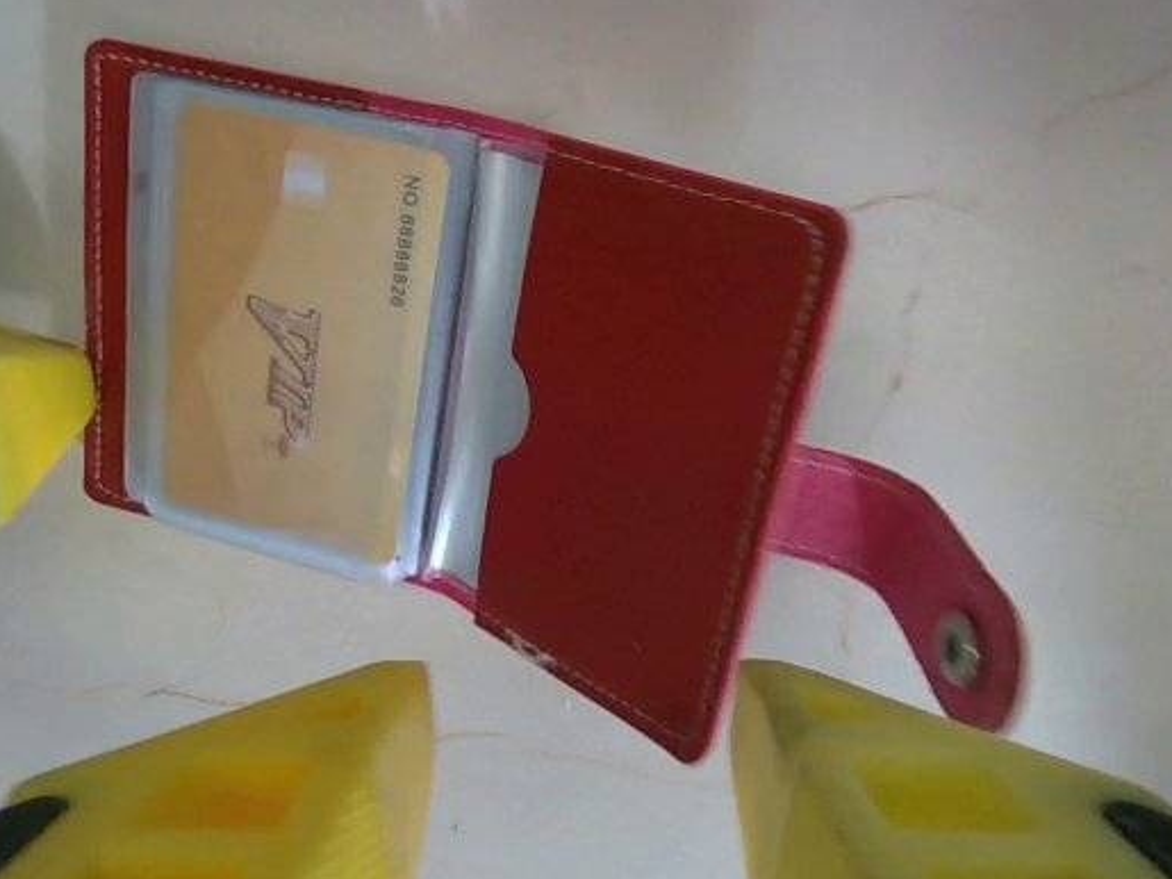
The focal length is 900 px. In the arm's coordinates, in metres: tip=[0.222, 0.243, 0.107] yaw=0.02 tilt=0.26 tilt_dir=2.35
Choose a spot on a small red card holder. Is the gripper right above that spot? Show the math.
Small red card holder: at (645, 413)
Where the gripper would land: (654, 466)
Error right in the image: about -0.002 m
Error up in the image: about 0.009 m
Image right, in the arm's axes = (cos(yaw), sin(yaw)) = (cos(0.02), sin(0.02)) = (1.000, 0.020)
Image up, in the arm's axes = (-sin(yaw), cos(yaw)) = (-0.020, 1.000)
Move = error right * image right + error up * image up = -0.002 * (1.000, 0.020) + 0.009 * (-0.020, 1.000) = (-0.002, 0.009) m
Goal = tip + move = (0.222, 0.243) + (-0.002, 0.009) = (0.220, 0.252) m
Length of the move = sqrt((-0.002)^2 + 0.009^2) = 0.009 m
Lined up (within 0.02 m)? 0.009 < 0.02, so yes
